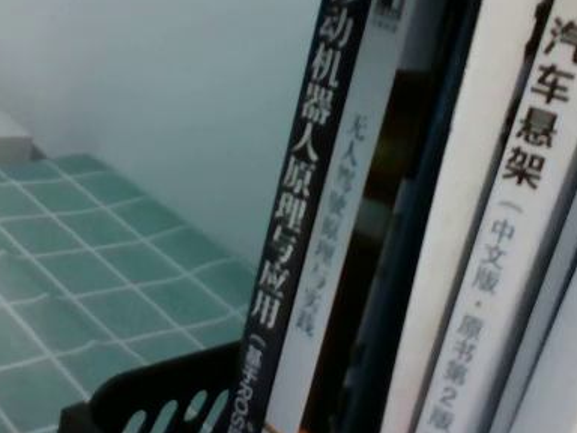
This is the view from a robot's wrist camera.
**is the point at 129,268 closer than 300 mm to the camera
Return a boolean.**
false

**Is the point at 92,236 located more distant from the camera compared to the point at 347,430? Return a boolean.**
true

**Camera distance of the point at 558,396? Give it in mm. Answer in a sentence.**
It's roughly 186 mm from the lens.

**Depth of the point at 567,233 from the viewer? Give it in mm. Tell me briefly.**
About 187 mm from the camera.

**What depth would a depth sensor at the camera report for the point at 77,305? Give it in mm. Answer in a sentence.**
The depth is 483 mm.

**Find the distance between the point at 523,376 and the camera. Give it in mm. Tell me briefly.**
196 mm, roughly.

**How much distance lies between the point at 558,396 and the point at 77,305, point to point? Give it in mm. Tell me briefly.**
roughly 342 mm

